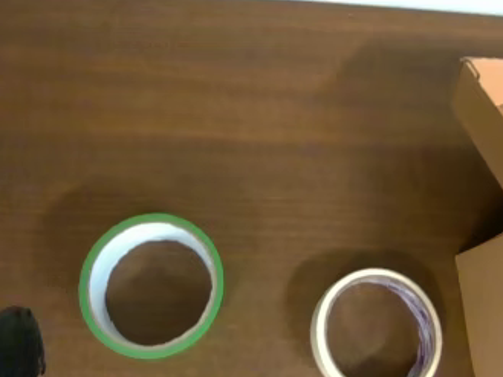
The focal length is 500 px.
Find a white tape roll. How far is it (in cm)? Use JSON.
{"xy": [381, 277], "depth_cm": 36.3}
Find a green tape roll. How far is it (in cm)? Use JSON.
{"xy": [153, 228], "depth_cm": 33.0}
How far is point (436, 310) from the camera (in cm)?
38.2
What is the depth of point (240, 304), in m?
0.363
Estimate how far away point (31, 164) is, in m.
0.381
